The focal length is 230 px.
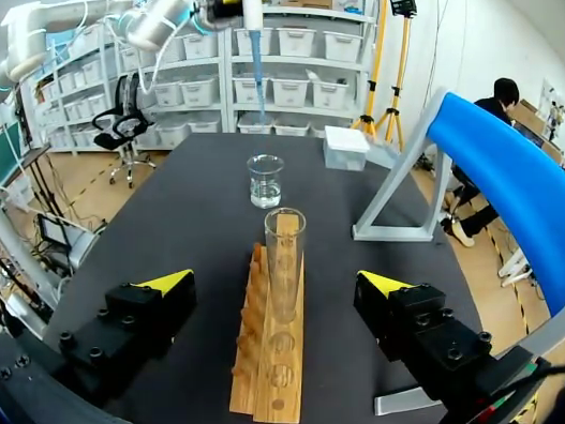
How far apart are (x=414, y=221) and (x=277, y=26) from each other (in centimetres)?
207.0

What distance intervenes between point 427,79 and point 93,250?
9.129ft

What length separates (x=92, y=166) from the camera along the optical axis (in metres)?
1.96

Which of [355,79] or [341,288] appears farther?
[355,79]

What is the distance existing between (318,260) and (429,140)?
239mm

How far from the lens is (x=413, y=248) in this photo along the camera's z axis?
0.36 m

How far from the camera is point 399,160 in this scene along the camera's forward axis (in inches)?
11.30

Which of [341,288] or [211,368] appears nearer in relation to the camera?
[211,368]

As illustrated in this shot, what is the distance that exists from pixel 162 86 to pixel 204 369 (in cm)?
211.3

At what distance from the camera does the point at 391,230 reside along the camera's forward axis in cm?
37.4

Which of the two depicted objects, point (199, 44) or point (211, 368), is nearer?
point (211, 368)

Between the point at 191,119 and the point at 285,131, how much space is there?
3.117 ft

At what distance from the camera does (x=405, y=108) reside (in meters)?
1.99

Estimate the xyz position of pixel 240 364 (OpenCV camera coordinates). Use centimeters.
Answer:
(-4.5, 17.2, 20.8)

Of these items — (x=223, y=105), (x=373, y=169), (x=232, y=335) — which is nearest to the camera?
(x=232, y=335)

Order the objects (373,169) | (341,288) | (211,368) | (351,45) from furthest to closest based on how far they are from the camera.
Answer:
(351,45) > (373,169) > (341,288) > (211,368)

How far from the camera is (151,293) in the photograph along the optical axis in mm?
76

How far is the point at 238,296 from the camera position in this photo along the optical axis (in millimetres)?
291

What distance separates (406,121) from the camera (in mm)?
2078

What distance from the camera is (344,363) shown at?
0.22 m

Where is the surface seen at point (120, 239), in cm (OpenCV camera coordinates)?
(-30.1, 5.8, 34.3)

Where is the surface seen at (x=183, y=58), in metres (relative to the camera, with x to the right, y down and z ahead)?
(-0.861, -1.325, 1.498)

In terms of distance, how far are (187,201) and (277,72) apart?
189.2cm
